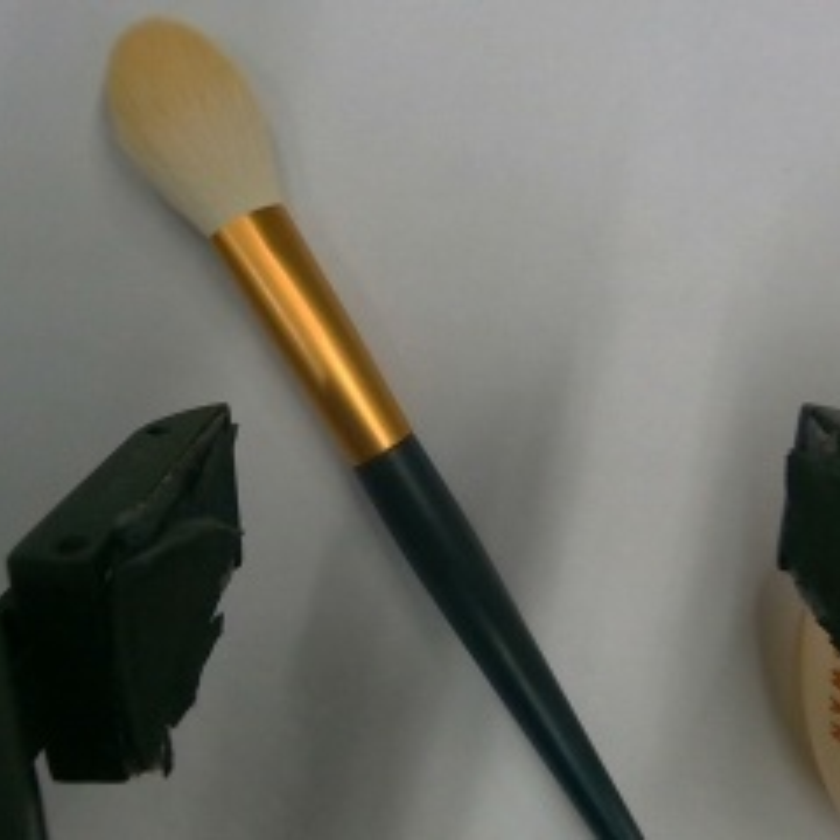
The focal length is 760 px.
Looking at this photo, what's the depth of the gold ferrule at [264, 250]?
12.7 centimeters

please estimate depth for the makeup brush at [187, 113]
12.3 centimeters

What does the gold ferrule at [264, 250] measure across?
1.3 centimeters

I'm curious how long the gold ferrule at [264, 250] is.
4.6 centimeters

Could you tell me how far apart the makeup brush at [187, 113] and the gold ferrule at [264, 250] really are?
2.5 centimeters

